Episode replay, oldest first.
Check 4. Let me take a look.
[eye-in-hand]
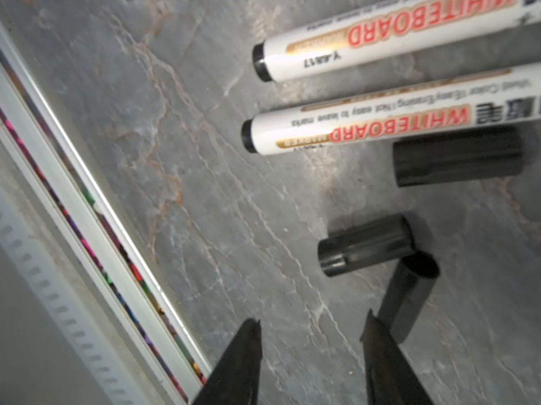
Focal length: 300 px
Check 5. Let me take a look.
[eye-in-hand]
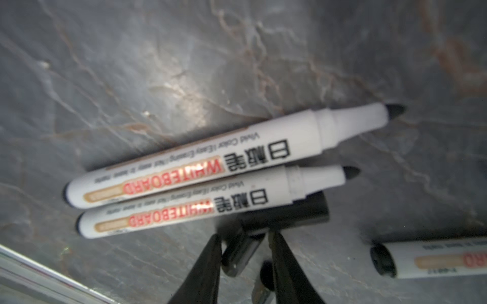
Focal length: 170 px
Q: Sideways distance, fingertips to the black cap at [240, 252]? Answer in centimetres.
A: 0.2 to the left
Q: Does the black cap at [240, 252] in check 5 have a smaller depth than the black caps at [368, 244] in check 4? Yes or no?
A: Yes.
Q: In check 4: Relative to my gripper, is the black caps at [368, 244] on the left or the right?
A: right
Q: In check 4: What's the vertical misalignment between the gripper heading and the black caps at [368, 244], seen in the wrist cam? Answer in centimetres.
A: 1.5 up
